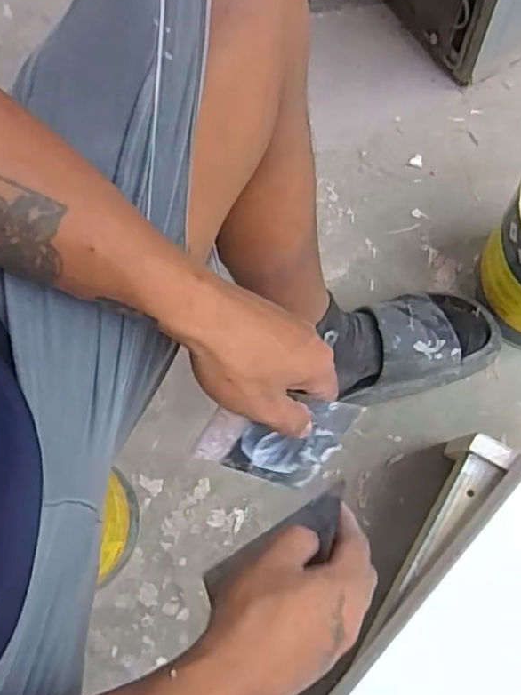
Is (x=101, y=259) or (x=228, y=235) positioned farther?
(x=228, y=235)

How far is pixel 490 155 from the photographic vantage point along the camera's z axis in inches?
31.64

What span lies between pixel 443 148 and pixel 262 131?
0.496 metres

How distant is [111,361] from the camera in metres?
0.392

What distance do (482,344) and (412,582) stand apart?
0.284 metres

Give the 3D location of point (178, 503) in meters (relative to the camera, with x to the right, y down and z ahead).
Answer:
(-0.093, 0.180, 0.720)

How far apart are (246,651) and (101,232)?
0.770 feet

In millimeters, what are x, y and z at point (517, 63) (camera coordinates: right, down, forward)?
(352, -388, 818)

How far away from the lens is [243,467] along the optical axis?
469 mm

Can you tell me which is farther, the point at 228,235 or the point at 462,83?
the point at 462,83

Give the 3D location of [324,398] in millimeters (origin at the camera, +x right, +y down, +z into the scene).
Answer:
(45, 36, 426)

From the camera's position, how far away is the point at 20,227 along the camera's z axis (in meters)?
0.317

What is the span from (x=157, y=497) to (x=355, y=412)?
0.357 metres

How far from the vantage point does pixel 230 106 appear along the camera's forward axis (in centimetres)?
36.7

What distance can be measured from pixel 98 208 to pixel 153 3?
0.382 feet

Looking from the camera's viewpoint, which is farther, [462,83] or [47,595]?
[462,83]

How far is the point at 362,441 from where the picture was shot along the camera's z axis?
711 mm

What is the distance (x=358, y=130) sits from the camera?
2.677ft

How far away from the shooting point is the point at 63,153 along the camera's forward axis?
329mm

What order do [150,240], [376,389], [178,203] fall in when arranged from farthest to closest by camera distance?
[376,389] → [178,203] → [150,240]

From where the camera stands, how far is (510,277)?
615 millimetres

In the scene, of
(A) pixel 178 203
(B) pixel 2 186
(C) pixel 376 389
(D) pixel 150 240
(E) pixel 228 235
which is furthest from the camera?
(C) pixel 376 389

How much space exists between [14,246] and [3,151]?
1.79 inches
